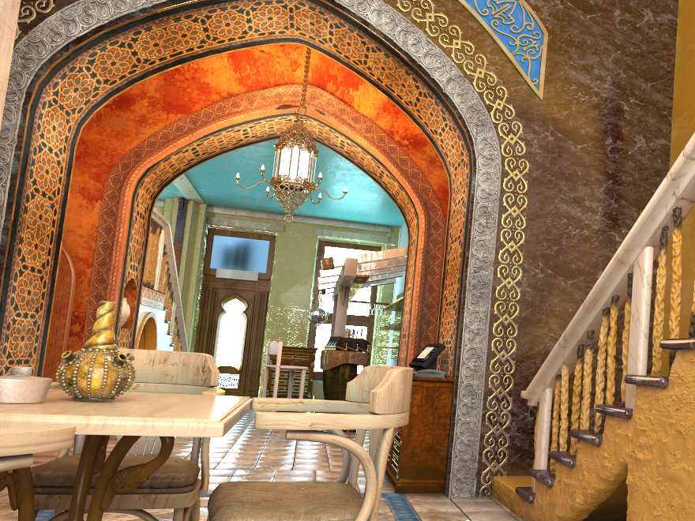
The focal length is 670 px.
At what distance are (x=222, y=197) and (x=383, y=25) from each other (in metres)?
10.3

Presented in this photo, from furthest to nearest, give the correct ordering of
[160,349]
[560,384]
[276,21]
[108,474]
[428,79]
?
[160,349] → [276,21] → [428,79] → [560,384] → [108,474]

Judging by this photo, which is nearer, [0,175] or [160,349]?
[0,175]

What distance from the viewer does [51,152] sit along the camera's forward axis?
669cm

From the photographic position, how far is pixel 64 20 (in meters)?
6.13

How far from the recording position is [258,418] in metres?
2.28

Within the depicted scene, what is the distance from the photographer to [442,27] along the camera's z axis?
6435 millimetres

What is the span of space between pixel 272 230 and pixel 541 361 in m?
11.7

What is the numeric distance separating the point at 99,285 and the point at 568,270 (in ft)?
18.9

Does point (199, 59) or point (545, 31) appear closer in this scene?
point (545, 31)

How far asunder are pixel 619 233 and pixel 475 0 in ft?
8.70

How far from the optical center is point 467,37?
21.1 ft

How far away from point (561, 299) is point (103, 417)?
489 centimetres

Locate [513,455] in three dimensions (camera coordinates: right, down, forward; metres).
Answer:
(1.52, 1.79, 5.96)

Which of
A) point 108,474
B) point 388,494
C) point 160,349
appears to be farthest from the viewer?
point 160,349

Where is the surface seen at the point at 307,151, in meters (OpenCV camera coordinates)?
(-0.45, -1.28, 8.36)

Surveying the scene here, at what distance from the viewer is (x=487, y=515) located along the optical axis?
513 cm

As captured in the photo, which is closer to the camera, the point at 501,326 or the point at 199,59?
the point at 501,326

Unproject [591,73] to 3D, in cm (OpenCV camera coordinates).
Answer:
(236, -189, 647)

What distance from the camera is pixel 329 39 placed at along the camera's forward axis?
7.09m

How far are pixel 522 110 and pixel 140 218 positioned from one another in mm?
5577

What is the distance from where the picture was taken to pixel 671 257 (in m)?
6.12

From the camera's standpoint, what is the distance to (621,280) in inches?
150
